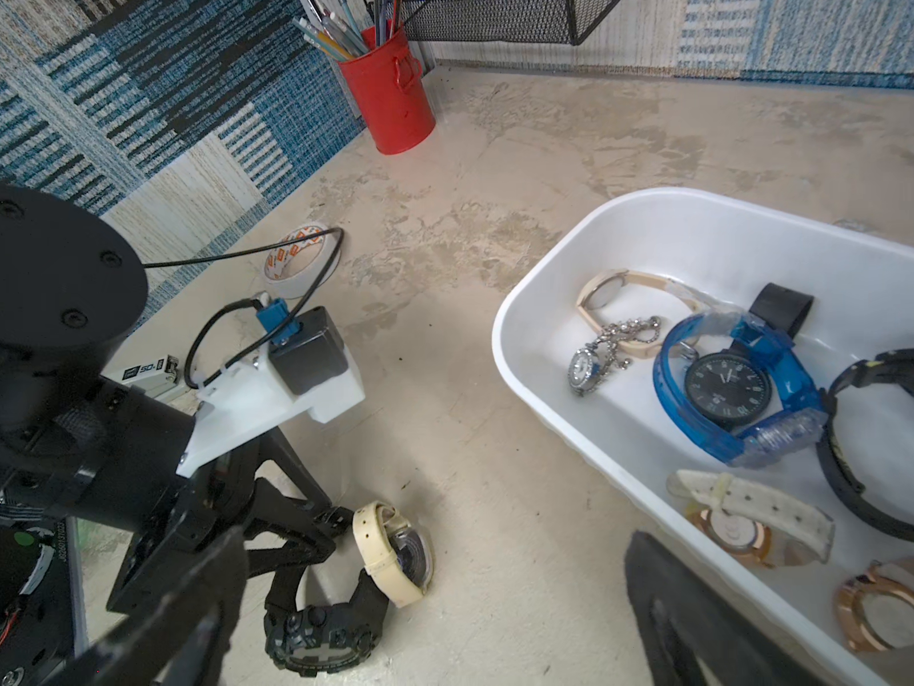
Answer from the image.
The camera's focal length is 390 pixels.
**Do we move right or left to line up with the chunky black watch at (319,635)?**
The answer is left.

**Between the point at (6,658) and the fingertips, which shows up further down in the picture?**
The point at (6,658) is further down in the picture.

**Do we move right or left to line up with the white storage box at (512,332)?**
The answer is right.

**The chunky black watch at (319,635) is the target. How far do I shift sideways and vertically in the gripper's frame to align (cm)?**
It's 6.1 cm left and 12.6 cm down in the gripper's frame.

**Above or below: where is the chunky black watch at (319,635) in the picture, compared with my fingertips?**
In the picture, the chunky black watch at (319,635) is below the fingertips.

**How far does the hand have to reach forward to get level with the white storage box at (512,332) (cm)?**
16.0 cm ahead.

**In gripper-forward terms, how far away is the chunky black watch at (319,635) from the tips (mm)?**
I'd say 50 mm.

